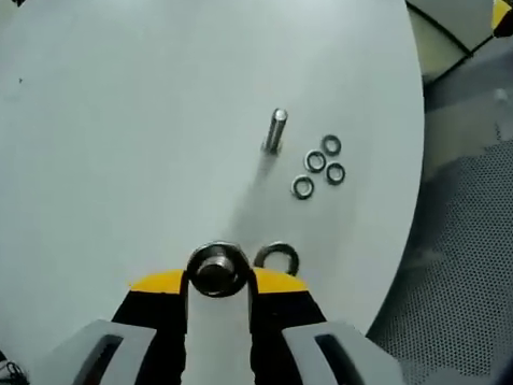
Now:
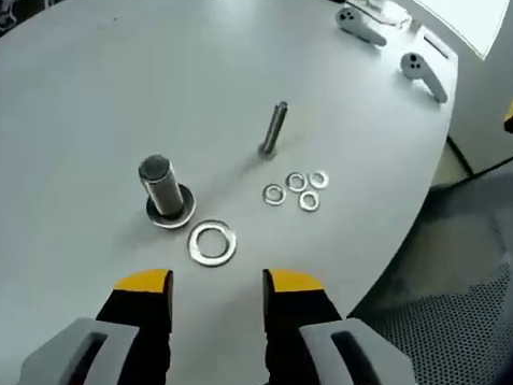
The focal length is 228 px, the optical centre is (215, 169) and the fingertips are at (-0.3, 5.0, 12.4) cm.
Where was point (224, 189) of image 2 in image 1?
[254, 210]
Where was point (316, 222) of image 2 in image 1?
[348, 188]
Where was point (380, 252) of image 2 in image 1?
[408, 179]
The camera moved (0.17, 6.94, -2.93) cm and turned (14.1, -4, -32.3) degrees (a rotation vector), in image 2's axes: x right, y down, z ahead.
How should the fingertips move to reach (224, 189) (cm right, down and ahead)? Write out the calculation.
Same point in image 1: (254, 210)
Lens distortion: small
With the camera's turn undone = (254, 210) rotated by (-14.1, 4, 32.3) degrees = (227, 291)
Parallax in y = 291 - 189 = 102 px
Pixels from centre = 291 - 169 = 122 px
Depth = (focal length * move down - pixels from centre * move ahead) / parallax = (228 * 6.94 - 122 * (-2.93)) / 102 = (1582.32 - (-357.46)) / 102 = 1939.78 / 102 = 19.0 cm
Right of the camera = (x - centre x) * depth / focal length = (224 - 215) * 19.0 / 228 = 0.8 cm
Down from the camera = (y - centre y) * depth / focal length = (189 - 169) * 19.0 / 228 = 1.7 cm
Offset = (right, down, depth) - fingertips = (0.8, 1.7, 19.0) - (-0.3, 5.0, 12.4) = (1.1, -3.3, 6.6) cm
Between the fingers? no
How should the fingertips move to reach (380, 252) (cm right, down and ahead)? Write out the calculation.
Same point in image 1: (408, 179)
Lens distortion: too large to triangulate
Depth ~ 15.8 cm
Right of the camera ~ 15.0 cm
Down from the camera ~ 7.5 cm
Offset = (right, down, depth) - fingertips = (15.0, 7.5, 15.8) - (-0.3, 5.0, 12.4) = (15.3, 2.5, 3.4) cm
Between the fingers? no
